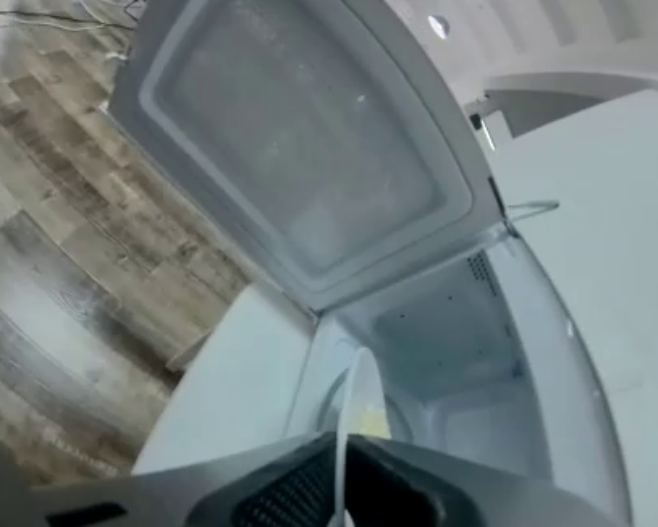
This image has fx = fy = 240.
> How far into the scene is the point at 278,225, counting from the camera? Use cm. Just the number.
24.9
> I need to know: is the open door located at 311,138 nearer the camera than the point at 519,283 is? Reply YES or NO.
NO
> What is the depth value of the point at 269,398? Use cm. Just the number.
21.9
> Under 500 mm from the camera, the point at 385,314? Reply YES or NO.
YES
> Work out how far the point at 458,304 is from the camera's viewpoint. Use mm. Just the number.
253
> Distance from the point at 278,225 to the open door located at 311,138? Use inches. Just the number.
3.5
